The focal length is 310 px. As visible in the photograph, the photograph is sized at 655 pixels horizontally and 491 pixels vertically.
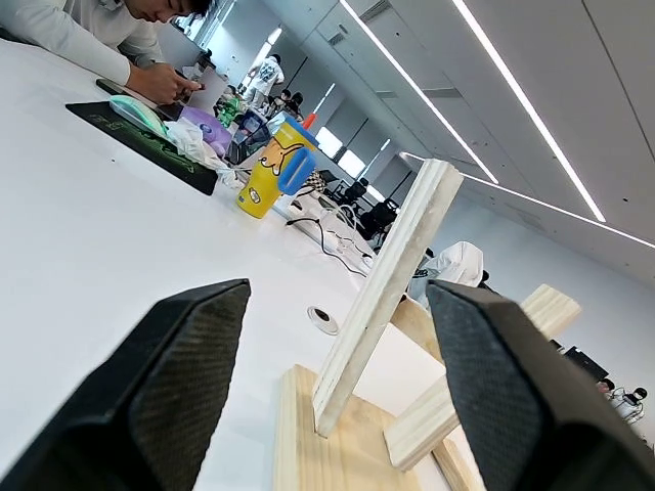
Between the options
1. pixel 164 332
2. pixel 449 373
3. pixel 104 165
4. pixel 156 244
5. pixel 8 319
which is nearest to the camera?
pixel 164 332

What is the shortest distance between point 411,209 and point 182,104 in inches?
44.88

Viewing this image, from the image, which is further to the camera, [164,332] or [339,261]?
[339,261]

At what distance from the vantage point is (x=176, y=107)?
3.185 feet

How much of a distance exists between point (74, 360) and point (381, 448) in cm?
23.9

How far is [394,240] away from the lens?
8.15 inches

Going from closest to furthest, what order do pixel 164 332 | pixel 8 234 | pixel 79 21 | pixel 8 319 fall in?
pixel 164 332
pixel 8 319
pixel 8 234
pixel 79 21

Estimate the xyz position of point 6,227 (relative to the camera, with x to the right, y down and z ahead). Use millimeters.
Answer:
(-245, -31, 229)

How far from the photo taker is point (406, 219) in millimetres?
204

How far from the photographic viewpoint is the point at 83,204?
0.314m

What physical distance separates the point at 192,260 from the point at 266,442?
0.226m

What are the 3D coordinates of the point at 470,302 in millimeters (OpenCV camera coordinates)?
(32, 8, 72)

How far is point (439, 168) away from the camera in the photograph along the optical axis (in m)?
0.195

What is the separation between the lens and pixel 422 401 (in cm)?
27.5

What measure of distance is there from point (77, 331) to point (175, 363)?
0.655 ft

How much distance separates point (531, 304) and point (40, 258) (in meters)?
0.376

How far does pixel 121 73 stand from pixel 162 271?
0.759 meters

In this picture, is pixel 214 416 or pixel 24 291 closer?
pixel 214 416

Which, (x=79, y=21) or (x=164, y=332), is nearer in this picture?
(x=164, y=332)

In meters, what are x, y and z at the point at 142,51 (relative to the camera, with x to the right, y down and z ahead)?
(-0.691, -0.783, 1.115)

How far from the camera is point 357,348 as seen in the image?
217mm

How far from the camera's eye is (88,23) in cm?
83.7

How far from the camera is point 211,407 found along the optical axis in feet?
0.250
